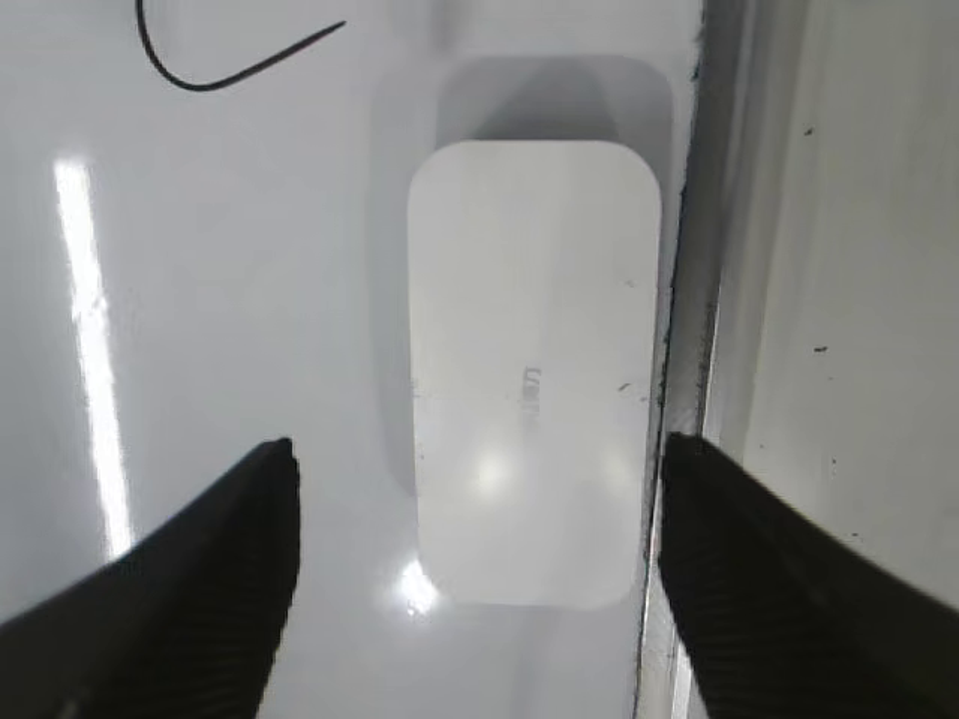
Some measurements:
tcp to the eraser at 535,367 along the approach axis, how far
roughly 70 mm
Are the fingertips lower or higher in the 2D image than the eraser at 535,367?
lower
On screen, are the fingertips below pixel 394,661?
no
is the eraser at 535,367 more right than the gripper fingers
yes
